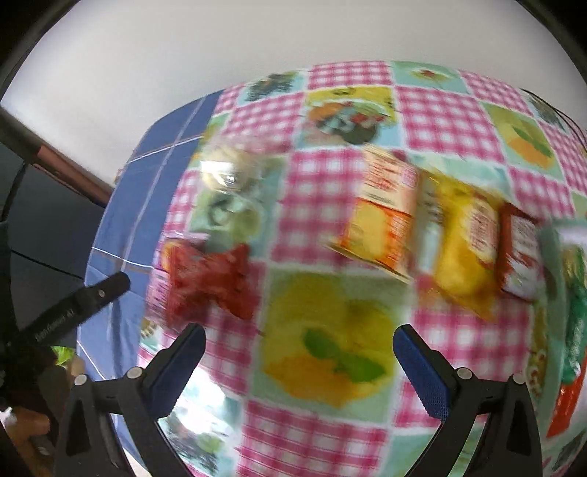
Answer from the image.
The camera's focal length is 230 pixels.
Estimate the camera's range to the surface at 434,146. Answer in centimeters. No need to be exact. Approximately 18 cm
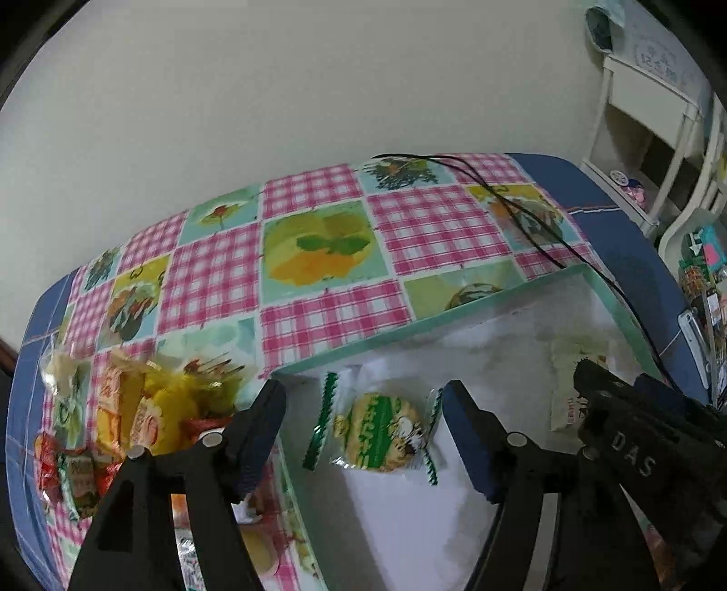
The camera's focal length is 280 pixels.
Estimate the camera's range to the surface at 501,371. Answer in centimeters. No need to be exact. Approximately 19 cm
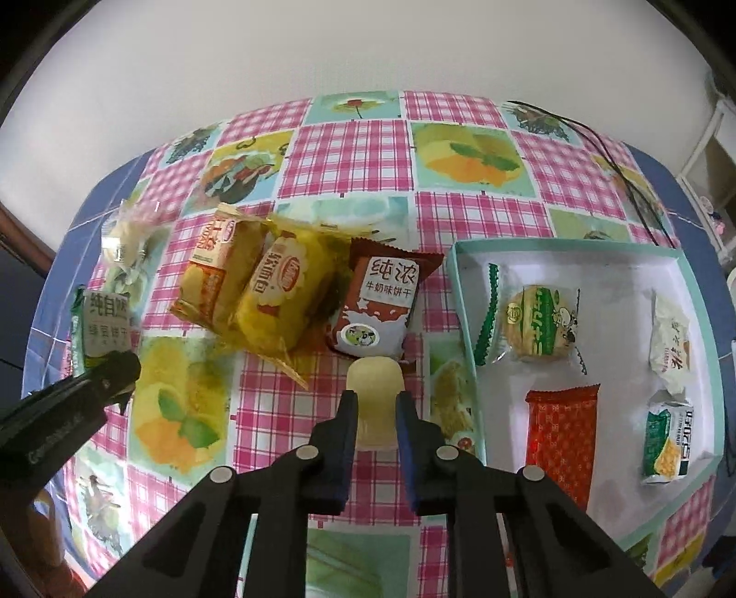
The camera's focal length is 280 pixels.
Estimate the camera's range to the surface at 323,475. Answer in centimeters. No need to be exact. Approximately 7 cm
